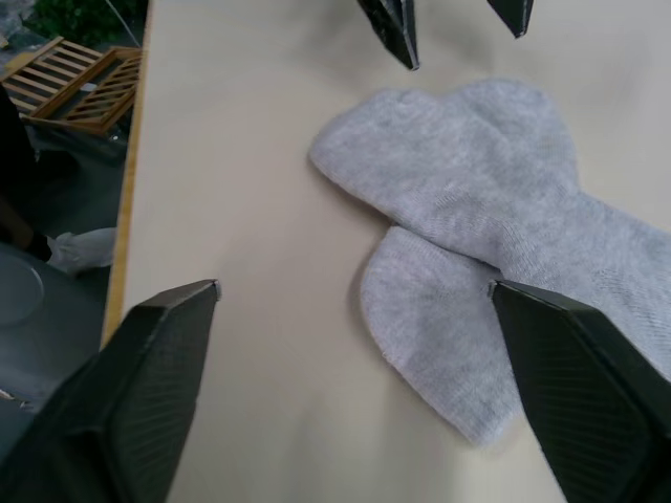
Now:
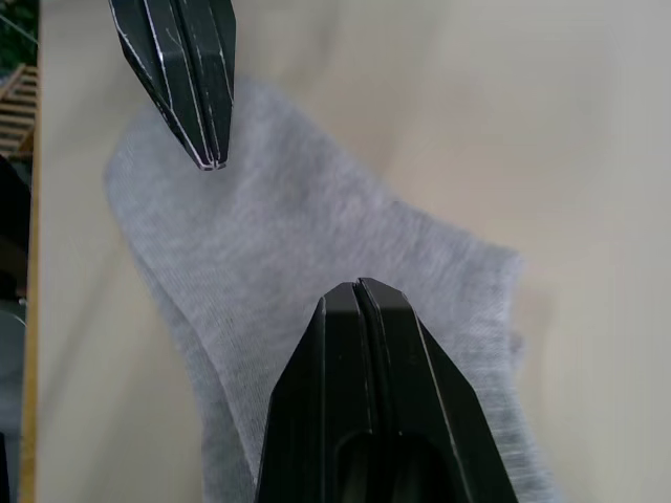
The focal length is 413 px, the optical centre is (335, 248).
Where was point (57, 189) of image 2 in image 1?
[145, 153]
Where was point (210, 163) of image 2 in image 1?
moved
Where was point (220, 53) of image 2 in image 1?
moved
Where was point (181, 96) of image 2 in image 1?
moved
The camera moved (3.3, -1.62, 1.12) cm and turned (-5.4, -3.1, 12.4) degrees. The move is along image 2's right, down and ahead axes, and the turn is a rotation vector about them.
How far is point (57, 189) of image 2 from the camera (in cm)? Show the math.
Same point in image 1: (145, 153)
Lens distortion: small
With the camera's turn undone = (145, 153) rotated by (5.4, 3.1, -12.4) degrees = (148, 155)
Disparity in x = 148 - 57 = 91 px
Pixels from centre = 148 - 335 = -187 px
Depth = (focal length · move right - pixels from centre · move ahead) / disparity = (413 · 3.3 - (-187) · 1.12) / 91 = (1362.9 - (-209.44)) / 91 = 1572.34 / 91 = 17.3 cm
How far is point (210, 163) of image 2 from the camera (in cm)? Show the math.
Same point in image 1: it moved, so can't triangulate
Depth ≈ 11.8 cm
